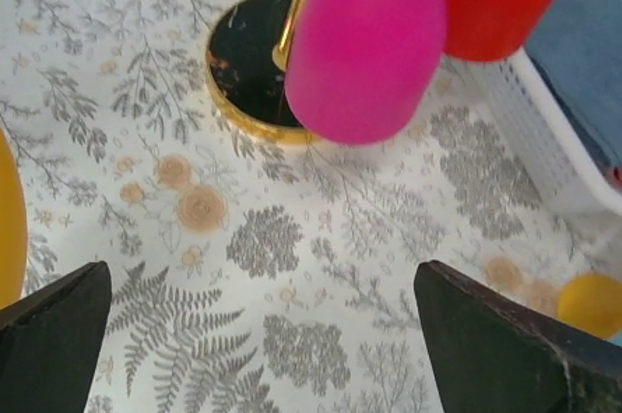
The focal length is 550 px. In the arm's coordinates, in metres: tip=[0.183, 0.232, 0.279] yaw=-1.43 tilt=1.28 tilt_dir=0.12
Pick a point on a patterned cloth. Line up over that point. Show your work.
Patterned cloth: at (266, 398)
Where the gripper would land: (243, 375)
Offset right in the picture ≈ 0.017 m
Offset up in the picture ≈ -0.016 m
Picture right, in the arm's axes = (cos(yaw), sin(yaw)) = (cos(-1.43), sin(-1.43)) = (0.140, -0.990)
Picture up, in the arm's axes = (-sin(yaw), cos(yaw)) = (0.990, 0.140)
Move = offset right × picture right + offset up × picture up = 0.017 × (0.140, -0.990) + (-0.016) × (0.990, 0.140) = (-0.013, -0.019) m
Target = tip + move = (0.183, 0.232) + (-0.013, -0.019) = (0.170, 0.213) m
Length of the move = √((-0.013)² + (-0.019)²) = 0.023 m
Lined up already (within 0.02 m)? 0.023 ≥ 0.02, so no
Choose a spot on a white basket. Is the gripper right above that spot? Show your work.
White basket: at (573, 187)
Where the gripper would land: (243, 375)
Offset right in the picture ≈ 0.243 m
Offset up in the picture ≈ 0.127 m
Picture right, in the arm's axes = (cos(yaw), sin(yaw)) = (cos(-1.43), sin(-1.43)) = (0.140, -0.990)
Picture up, in the arm's axes = (-sin(yaw), cos(yaw)) = (0.990, 0.140)
Move = offset right × picture right + offset up × picture up = 0.243 × (0.140, -0.990) + 0.127 × (0.990, 0.140) = (0.160, -0.223) m
Target = tip + move = (0.183, 0.232) + (0.160, -0.223) = (0.343, 0.009) m
Length of the move = √(0.160² + (-0.223)²) = 0.274 m
Lined up (within 0.02 m)? 0.274 ≥ 0.02, so no
